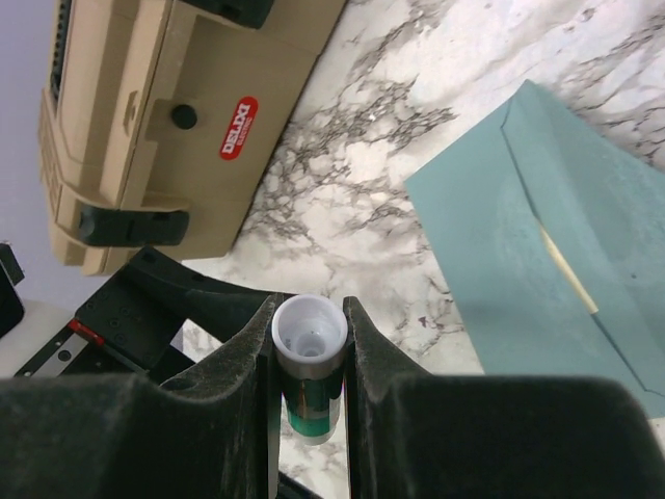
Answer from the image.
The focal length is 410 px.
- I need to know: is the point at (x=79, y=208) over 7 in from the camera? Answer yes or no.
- yes
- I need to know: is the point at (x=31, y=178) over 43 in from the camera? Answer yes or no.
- no
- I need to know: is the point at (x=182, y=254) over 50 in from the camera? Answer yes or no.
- no
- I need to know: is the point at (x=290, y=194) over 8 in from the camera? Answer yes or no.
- yes
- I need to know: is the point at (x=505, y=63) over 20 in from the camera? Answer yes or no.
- no
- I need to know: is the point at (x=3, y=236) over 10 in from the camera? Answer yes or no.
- yes
